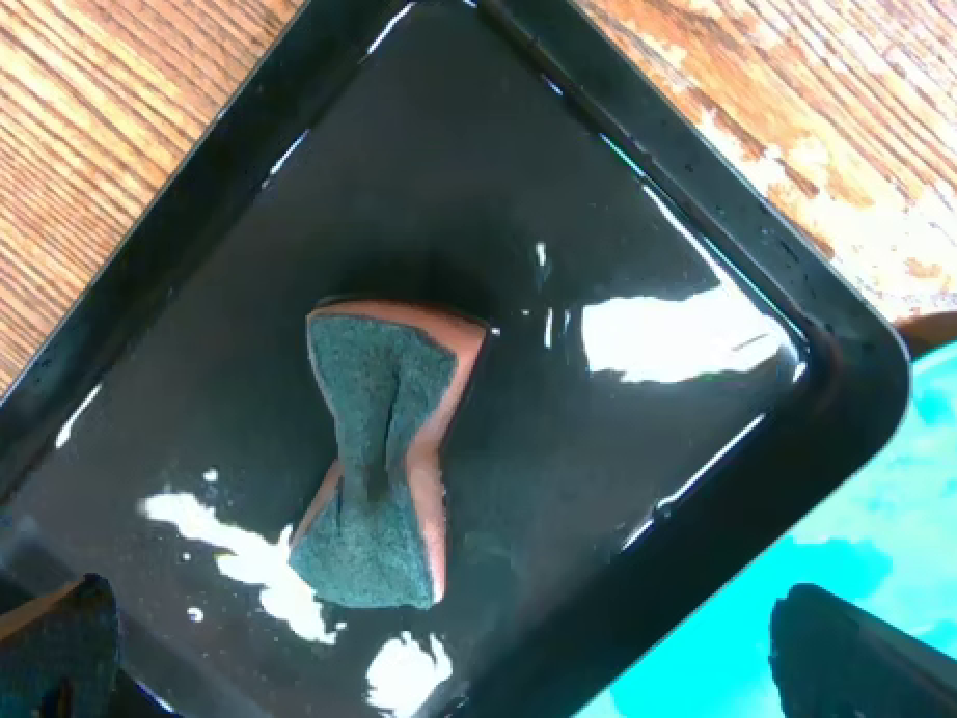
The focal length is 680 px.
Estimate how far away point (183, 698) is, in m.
0.254
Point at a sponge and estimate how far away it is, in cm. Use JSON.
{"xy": [378, 457], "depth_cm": 20.2}
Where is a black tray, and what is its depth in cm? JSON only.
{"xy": [198, 272], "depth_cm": 21.8}
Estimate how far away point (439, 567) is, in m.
0.217
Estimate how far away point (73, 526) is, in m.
0.240
